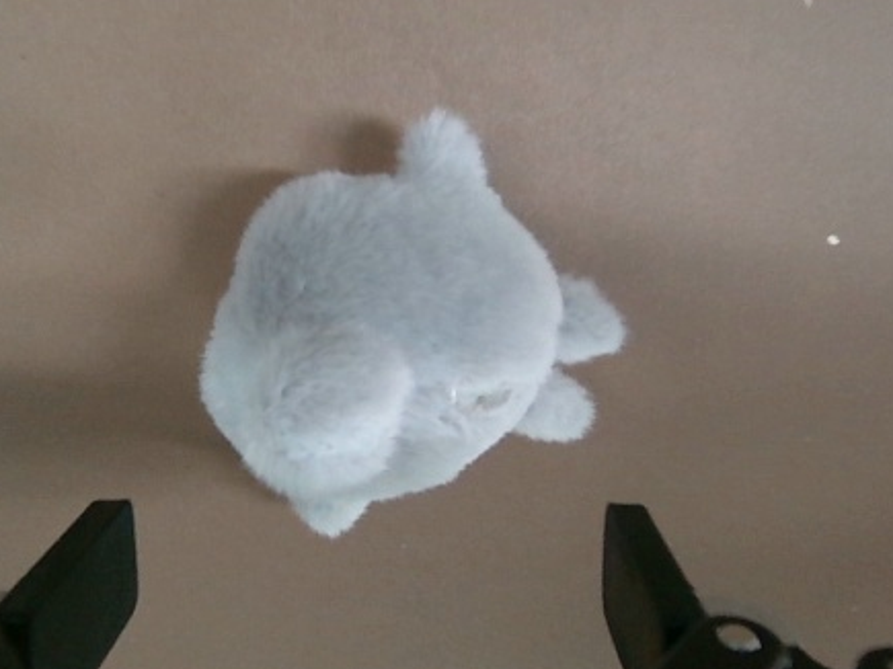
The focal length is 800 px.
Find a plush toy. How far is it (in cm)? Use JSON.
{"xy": [397, 327], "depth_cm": 17.3}
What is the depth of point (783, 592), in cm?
30.3
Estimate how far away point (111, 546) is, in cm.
14.1
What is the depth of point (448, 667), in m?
0.263
